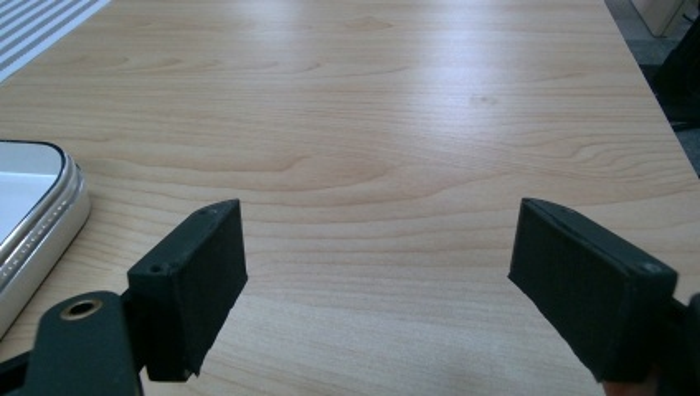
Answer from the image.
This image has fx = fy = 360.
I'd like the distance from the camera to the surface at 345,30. ~296 mm.
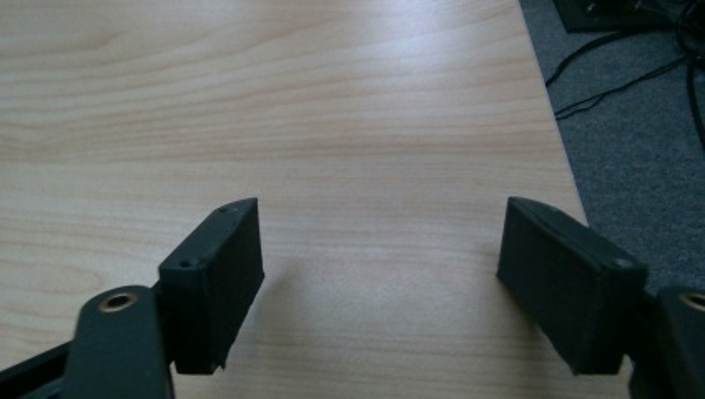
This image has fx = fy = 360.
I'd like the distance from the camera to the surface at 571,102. ~1073 mm.
